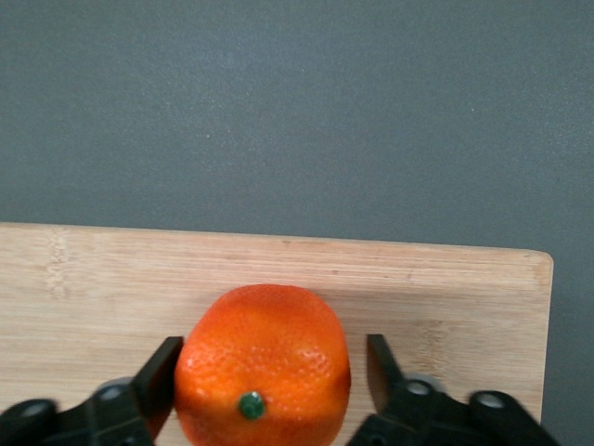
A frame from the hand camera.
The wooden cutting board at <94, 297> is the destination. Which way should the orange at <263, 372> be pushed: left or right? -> left
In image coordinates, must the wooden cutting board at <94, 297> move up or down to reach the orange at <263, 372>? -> down
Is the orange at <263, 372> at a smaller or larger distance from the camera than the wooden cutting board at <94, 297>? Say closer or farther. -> closer
